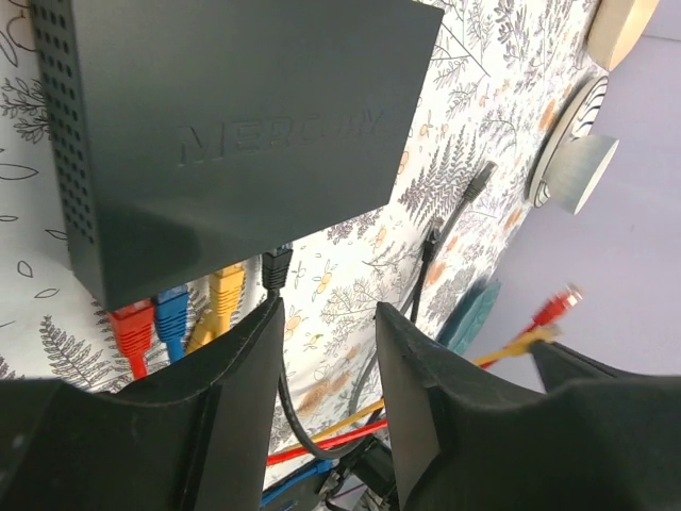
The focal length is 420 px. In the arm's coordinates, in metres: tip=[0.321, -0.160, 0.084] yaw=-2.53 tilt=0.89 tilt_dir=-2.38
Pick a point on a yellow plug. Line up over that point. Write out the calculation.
Yellow plug: at (226, 282)
Going straight down, the gripper lands at: (251, 260)
Offset right in the picture: about -0.008 m
Offset up in the picture: about -0.013 m
Picture right, in the arm's axes = (cos(yaw), sin(yaw)) = (cos(-2.53), sin(-2.53)) = (-0.819, -0.574)
Picture up, in the arm's axes = (-sin(yaw), cos(yaw)) = (0.574, -0.819)
Move = offset right * picture right + offset up * picture up = -0.008 * (-0.819, -0.574) + (-0.013) * (0.574, -0.819) = (-0.001, 0.015) m
Goal = tip + move = (0.321, -0.160) + (-0.001, 0.015) = (0.320, -0.145) m
Length of the move = sqrt((-0.001)^2 + 0.015^2) = 0.015 m
Lined up to begin with (within 0.02 m)? 0.015 < 0.02, so yes
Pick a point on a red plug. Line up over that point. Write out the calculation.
Red plug: at (133, 319)
Going straight down, the gripper lands at: (251, 260)
Offset right in the picture: about -0.047 m
Offset up in the picture: about 0.000 m
Picture right, in the arm's axes = (cos(yaw), sin(yaw)) = (cos(-2.53), sin(-2.53)) = (-0.819, -0.574)
Picture up, in the arm's axes = (-sin(yaw), cos(yaw)) = (0.574, -0.819)
Move = offset right * picture right + offset up * picture up = -0.047 * (-0.819, -0.574) + 0.000 * (0.574, -0.819) = (0.038, 0.027) m
Goal = tip + move = (0.321, -0.160) + (0.038, 0.027) = (0.359, -0.133) m
Length of the move = sqrt(0.038^2 + 0.027^2) = 0.047 m
Lined up to begin with (within 0.02 m)? 0.047 >= 0.02, so no
